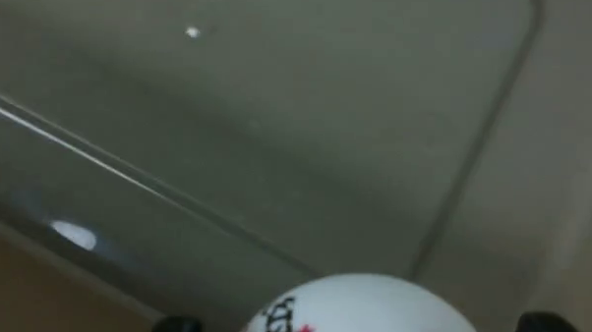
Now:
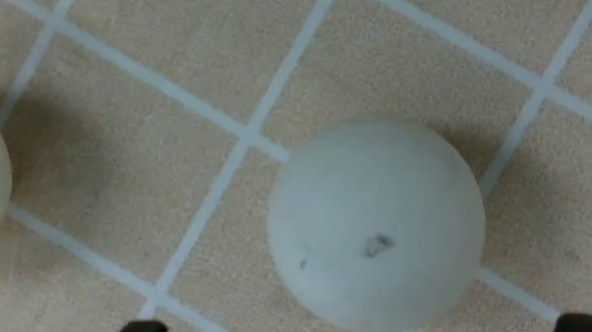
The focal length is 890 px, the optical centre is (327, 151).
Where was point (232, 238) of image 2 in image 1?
out of view
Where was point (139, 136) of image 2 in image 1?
out of view
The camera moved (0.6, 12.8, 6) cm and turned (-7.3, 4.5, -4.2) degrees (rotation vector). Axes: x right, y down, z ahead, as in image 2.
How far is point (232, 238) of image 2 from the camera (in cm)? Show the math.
Match in image 1: out of view, so can't triangulate
Depth ≈ 18.7 cm
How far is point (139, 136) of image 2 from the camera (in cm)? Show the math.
Match in image 1: out of view, so can't triangulate
Depth ≈ 18.8 cm
